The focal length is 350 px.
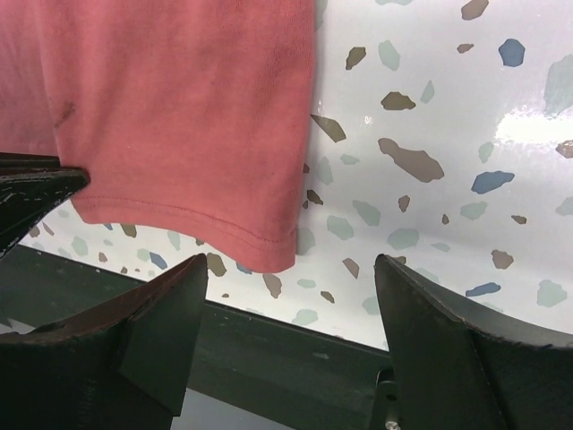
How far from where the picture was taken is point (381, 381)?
0.718 ft

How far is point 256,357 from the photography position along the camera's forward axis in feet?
0.854

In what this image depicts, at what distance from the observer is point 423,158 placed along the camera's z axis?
0.498 ft

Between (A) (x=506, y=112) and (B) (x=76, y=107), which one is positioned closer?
(A) (x=506, y=112)

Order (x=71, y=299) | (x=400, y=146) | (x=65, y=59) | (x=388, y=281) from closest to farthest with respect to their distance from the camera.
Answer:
(x=388, y=281), (x=400, y=146), (x=65, y=59), (x=71, y=299)

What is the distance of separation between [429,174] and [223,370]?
223 millimetres

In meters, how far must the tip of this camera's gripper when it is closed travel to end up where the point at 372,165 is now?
0.058

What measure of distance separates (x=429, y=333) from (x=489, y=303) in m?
0.106

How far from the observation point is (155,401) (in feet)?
0.306

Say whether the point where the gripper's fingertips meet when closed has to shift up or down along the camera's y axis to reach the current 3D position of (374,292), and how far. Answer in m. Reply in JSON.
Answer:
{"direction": "down", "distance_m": 0.022}

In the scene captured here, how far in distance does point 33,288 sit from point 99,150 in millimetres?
220

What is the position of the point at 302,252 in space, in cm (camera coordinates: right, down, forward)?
(0.5, 1.8, 20.1)

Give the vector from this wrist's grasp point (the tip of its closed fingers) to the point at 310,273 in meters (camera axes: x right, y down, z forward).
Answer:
(0.011, 0.013, 0.057)

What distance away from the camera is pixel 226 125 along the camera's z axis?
17.3 centimetres

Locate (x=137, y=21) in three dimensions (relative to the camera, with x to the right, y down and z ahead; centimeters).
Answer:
(-7.2, -9.2, 16.0)

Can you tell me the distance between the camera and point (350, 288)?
0.201 meters

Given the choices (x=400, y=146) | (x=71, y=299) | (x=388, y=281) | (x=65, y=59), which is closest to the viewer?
(x=388, y=281)

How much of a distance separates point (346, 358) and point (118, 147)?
18.9 centimetres

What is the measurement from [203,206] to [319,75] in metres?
0.097

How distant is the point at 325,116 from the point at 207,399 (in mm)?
275

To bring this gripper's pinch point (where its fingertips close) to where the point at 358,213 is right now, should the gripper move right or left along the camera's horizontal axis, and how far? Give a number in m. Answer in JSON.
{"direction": "right", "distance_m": 0.034}

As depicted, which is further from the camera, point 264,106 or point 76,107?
point 76,107

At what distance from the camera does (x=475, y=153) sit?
0.471 feet

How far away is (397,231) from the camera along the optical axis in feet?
0.568

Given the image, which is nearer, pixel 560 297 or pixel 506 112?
pixel 506 112

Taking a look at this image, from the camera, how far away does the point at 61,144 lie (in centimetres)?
19.8

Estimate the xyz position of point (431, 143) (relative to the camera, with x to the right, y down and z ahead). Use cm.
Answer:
(5.8, -3.2, 14.8)
